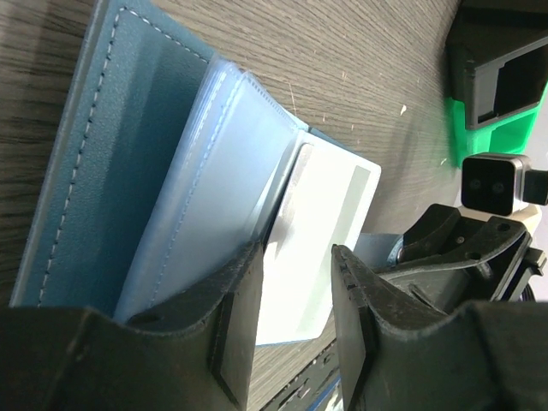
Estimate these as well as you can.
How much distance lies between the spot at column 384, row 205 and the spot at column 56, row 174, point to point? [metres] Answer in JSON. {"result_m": 0.259}
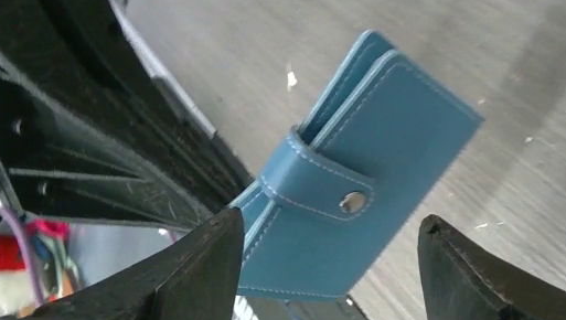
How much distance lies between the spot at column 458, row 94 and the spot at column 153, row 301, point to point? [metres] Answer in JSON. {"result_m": 0.232}
